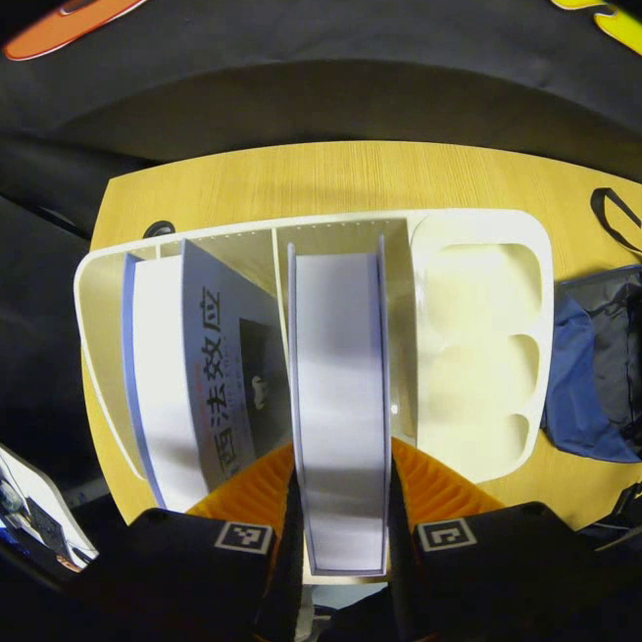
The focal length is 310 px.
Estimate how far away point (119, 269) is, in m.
0.193
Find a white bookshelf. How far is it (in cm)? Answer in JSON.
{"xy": [488, 231], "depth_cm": 17.1}
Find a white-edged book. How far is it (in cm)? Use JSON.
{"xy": [339, 366], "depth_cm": 11.6}
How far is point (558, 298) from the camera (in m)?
0.343
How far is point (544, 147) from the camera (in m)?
0.359
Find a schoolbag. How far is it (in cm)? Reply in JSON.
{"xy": [586, 386], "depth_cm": 31.2}
